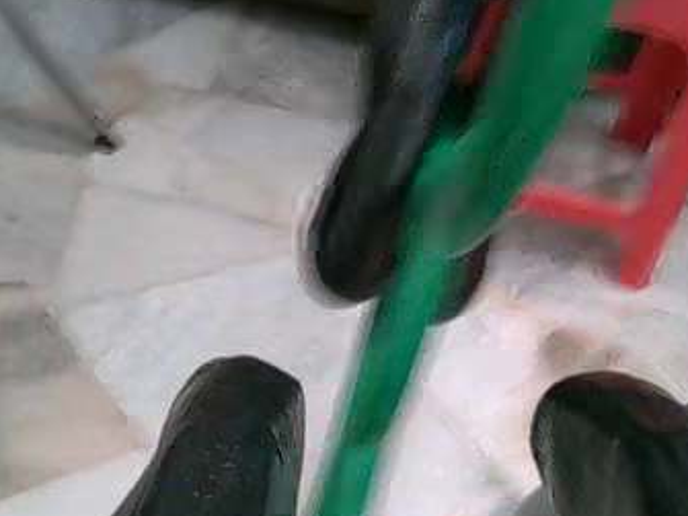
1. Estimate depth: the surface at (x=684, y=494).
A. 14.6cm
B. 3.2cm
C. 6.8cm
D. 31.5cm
C
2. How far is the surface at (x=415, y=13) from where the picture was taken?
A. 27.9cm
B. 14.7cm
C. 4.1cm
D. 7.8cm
B
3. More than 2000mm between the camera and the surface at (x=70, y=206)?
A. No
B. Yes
A
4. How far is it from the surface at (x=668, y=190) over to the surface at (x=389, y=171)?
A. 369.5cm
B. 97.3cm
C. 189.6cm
B
